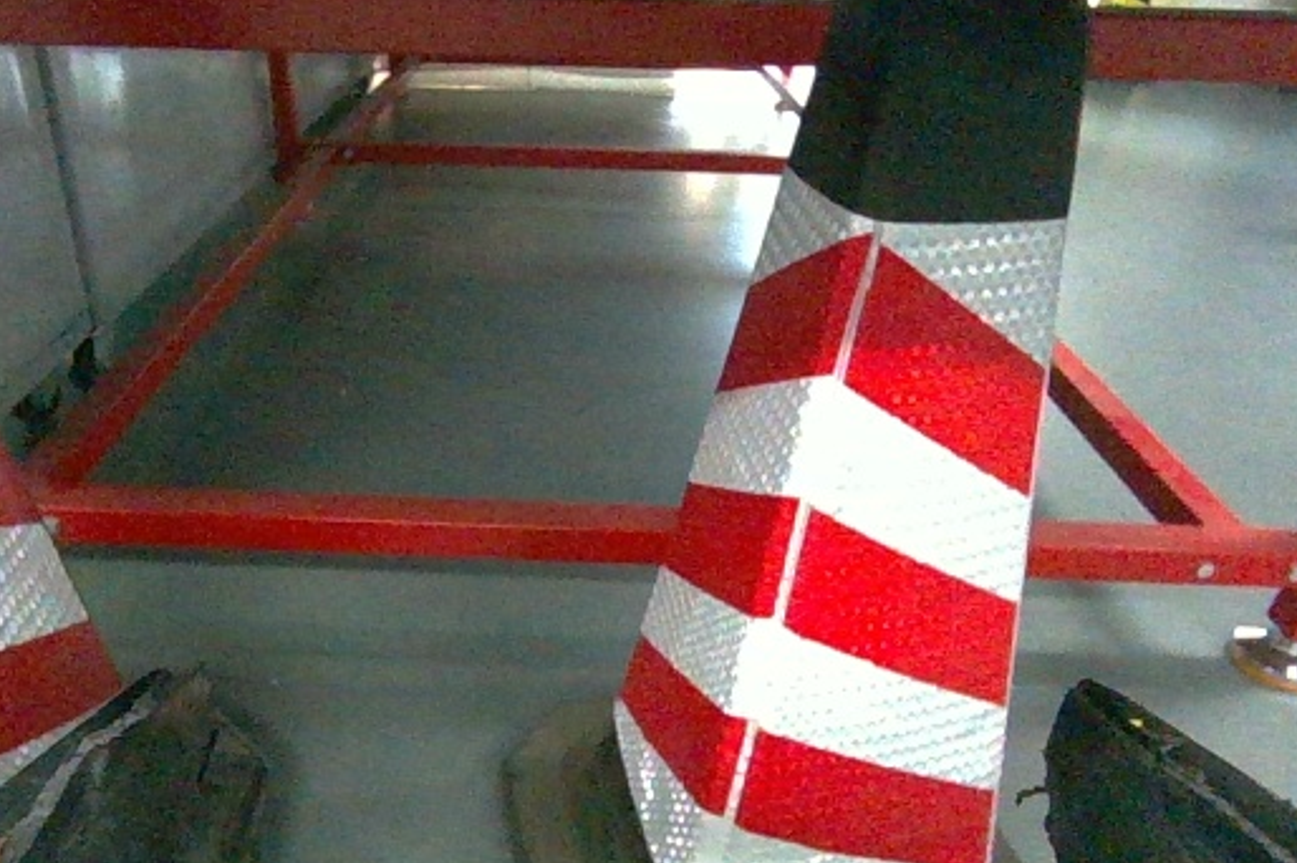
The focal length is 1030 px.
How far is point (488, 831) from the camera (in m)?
0.771
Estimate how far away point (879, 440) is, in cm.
47.8
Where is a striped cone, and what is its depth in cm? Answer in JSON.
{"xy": [811, 705], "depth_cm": 53.8}
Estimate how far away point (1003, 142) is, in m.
0.432
